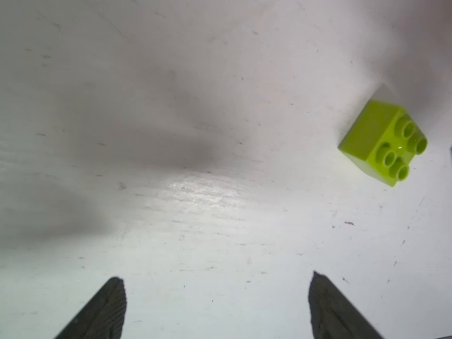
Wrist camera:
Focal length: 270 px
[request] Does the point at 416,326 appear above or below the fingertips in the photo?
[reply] In the photo, the point at 416,326 is below the fingertips.
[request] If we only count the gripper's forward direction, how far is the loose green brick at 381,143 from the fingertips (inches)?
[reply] Approximately 2.3 in.
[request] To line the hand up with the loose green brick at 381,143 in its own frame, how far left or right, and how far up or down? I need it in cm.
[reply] It's 8.3 cm to the right and 2.5 cm up.
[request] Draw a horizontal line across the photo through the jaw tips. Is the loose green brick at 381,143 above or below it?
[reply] In the photo, the loose green brick at 381,143 is above the jaw tips.
